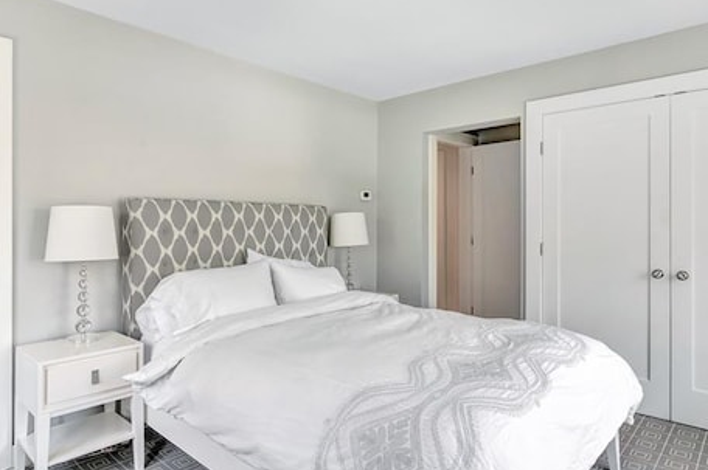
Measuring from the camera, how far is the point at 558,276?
3647 millimetres

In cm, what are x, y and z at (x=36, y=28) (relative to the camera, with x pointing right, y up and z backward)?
(-173, 112, -244)

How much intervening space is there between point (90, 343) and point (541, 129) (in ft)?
11.0

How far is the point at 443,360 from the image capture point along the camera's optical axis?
76.7 inches

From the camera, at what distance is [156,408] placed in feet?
7.28

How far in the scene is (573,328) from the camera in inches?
141

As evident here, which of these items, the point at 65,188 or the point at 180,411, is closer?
the point at 180,411

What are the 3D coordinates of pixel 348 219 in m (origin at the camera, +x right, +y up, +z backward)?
(-0.05, 0.14, -4.05)

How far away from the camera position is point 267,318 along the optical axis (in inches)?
99.8

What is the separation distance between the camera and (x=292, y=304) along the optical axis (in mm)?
2835

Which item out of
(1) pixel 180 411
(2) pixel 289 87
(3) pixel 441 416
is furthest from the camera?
(2) pixel 289 87

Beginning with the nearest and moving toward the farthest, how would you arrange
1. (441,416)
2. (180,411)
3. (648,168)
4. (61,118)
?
(441,416)
(180,411)
(61,118)
(648,168)

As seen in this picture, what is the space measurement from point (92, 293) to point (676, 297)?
365cm

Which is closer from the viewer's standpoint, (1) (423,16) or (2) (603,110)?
(1) (423,16)

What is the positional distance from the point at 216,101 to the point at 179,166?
585 millimetres

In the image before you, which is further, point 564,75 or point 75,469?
point 564,75

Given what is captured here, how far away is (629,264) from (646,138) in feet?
2.82

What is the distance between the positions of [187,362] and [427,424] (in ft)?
4.04

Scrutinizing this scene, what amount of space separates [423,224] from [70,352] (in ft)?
10.0

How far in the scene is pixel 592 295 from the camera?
350cm

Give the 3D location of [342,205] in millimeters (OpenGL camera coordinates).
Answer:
(-115, 283, -4413)

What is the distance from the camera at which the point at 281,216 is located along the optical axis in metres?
3.66

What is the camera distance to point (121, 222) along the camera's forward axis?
9.25ft
